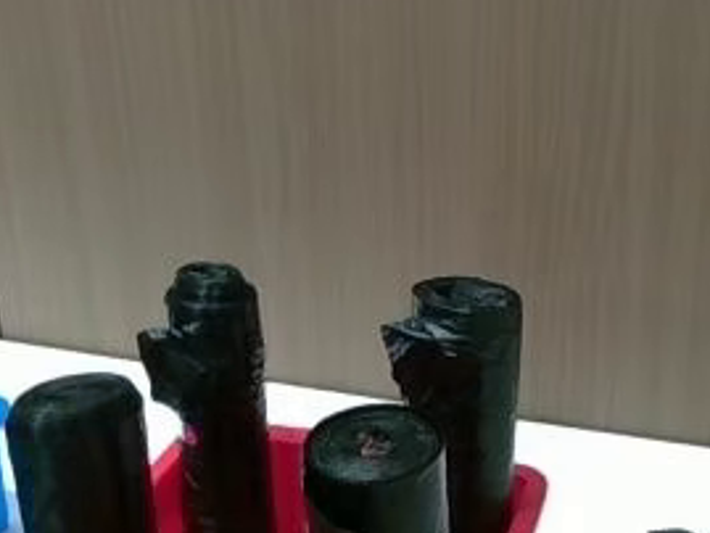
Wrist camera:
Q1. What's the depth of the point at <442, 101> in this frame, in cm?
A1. 59.5

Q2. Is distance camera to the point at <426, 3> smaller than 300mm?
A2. no

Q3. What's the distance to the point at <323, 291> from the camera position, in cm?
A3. 67.4

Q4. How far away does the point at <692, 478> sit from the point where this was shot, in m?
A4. 0.584

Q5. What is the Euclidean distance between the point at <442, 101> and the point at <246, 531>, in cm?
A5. 26.5

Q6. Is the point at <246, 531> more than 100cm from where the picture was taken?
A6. no

